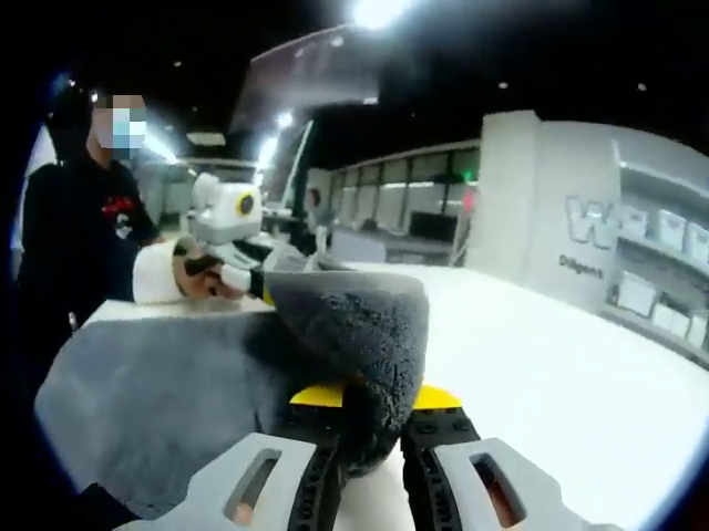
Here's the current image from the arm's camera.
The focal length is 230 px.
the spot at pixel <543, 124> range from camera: 165 centimetres.
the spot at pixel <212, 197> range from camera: 20 centimetres.
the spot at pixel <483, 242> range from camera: 237 centimetres.
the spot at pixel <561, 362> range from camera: 24 centimetres.
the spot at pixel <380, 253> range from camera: 212 centimetres.
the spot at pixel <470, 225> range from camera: 247 centimetres.
